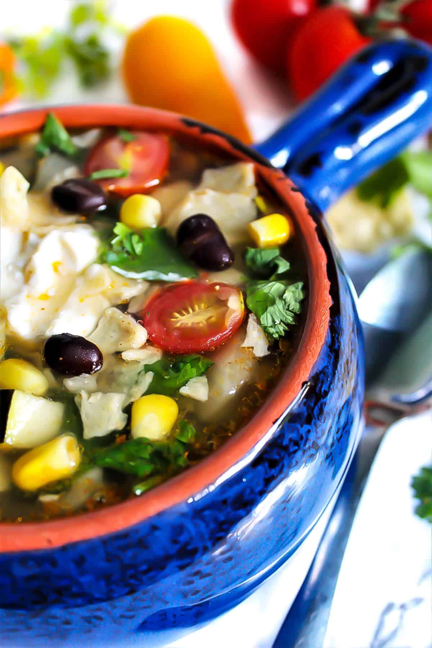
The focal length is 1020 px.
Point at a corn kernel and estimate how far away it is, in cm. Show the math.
Position in the image: (47, 463)
Edge pixels: (13, 481), (77, 446)
Span in pixels = √((77 − 13)² + (481 − 446)²) = 73 px
True span ≈ 1.5 cm
Depth = focal length × true span / span in pixels = 1020 × 1.5 / 73 = 21.0 cm
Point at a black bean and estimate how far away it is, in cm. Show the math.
Position in the image: (72, 354)
Edge pixels: (43, 348), (103, 362)
Span in pixels = √((103 − 43)² + (362 − 348)²) = 62 px
True span ≈ 1.4 cm
Depth = focal length × true span / span in pixels = 1020 × 1.4 / 62 = 23.0 cm
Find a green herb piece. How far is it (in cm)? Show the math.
Position in the image: (148, 456)
Edge pixels: (98, 465), (193, 438)
Span in pixels = √((193 − 98)² + (465 − 438)²) = 99 px
True span ≈ 2.1 cm
Depth = focal length × true span / span in pixels = 1020 × 2.1 / 99 = 21.6 cm
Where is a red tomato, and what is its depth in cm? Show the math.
Position in the image: (193, 316)
Edge pixels: (144, 325), (243, 306)
Span in pixels = √((243 − 144)² + (325 − 306)²) = 101 px
True span ≈ 2.4 cm
Depth = focal length × true span / span in pixels = 1020 × 2.4 / 101 = 24.2 cm
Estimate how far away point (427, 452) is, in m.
0.300
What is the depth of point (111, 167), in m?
0.280
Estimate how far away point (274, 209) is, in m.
0.265
